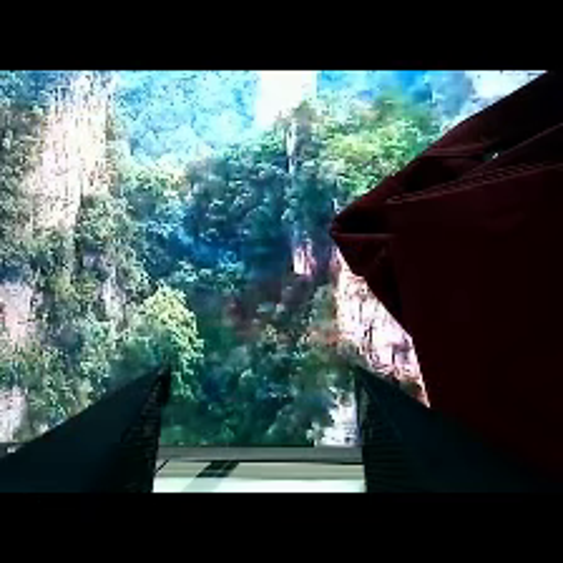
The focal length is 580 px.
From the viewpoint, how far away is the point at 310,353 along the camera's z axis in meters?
0.518

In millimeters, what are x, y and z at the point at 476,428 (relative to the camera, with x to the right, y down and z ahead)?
(170, 85, 423)

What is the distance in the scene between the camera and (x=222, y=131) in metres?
0.537

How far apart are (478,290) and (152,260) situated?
0.963 feet

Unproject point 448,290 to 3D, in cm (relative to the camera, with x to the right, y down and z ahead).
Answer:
(14.3, -1.6, 40.3)

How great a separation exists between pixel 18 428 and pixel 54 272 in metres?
0.161

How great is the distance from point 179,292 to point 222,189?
104 mm

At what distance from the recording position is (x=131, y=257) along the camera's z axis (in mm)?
553

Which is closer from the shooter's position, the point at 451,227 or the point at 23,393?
the point at 451,227

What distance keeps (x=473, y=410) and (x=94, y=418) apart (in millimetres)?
361

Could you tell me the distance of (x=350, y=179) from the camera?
1.664ft

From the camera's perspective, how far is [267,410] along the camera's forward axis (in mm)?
528

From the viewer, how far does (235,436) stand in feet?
1.755

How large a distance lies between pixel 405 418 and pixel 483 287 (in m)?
0.303

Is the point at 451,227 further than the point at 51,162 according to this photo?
No

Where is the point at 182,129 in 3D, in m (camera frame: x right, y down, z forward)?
(-0.059, -0.173, 0.545)

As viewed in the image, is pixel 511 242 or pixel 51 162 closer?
pixel 511 242

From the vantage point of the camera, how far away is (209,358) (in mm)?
537

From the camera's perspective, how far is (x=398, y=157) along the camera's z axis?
1.629 feet

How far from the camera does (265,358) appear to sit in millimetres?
527

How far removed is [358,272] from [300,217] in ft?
0.327
